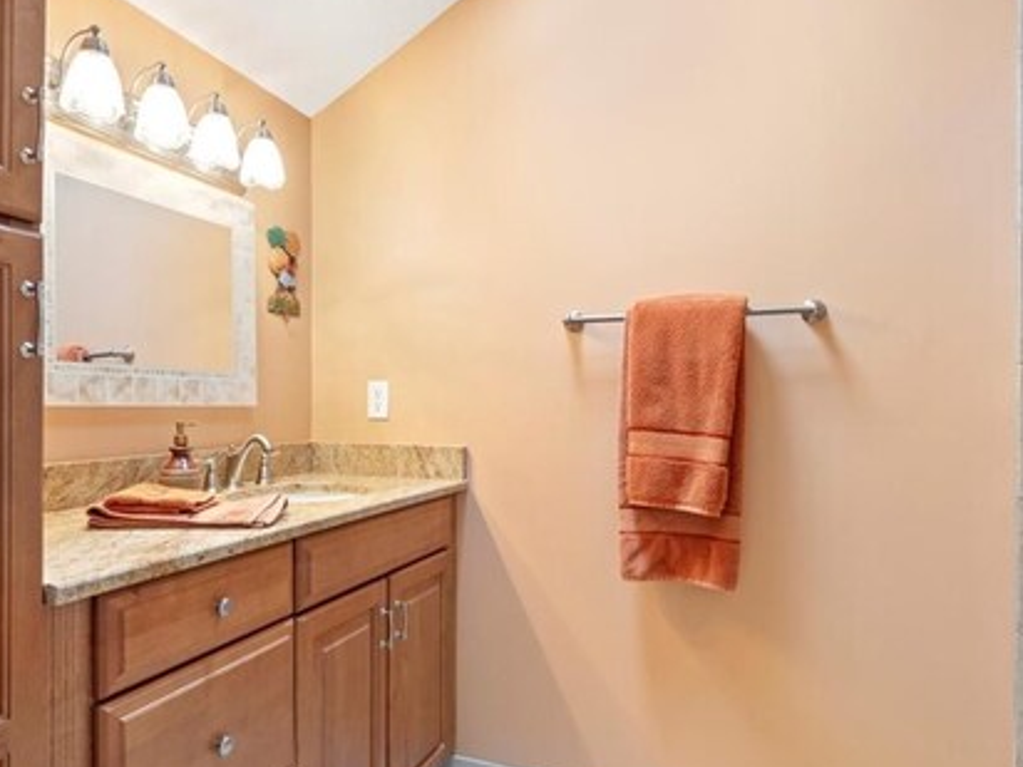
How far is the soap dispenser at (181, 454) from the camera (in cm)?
176.2
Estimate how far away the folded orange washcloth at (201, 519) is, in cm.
138.6
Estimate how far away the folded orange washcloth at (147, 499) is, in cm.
142.4
